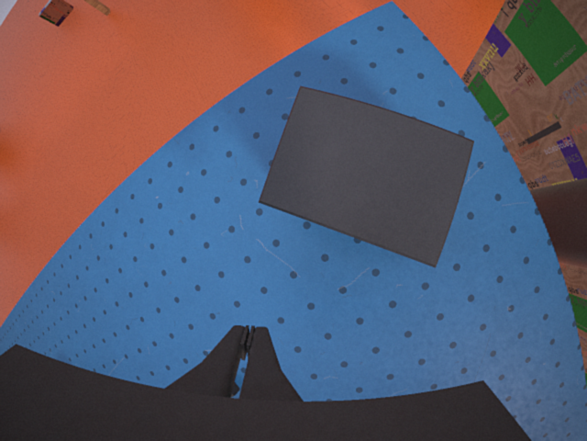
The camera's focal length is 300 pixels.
please estimate depth for the surface at x=490, y=169
Report lengths in mm. Leave out the unit.
Answer: 168
Let me know the depth of the block at x=369, y=174. Report lengths in mm. Leave out the unit.
Answer: 121
Does the surface at x=35, y=338 lie farther from the camera than the surface at x=79, y=75?
Answer: Nope.
Compute the norm of the vector from the block at x=369, y=174 to the surface at x=35, y=338. Report lengths in mm. Leave out the unit.
Answer: 497
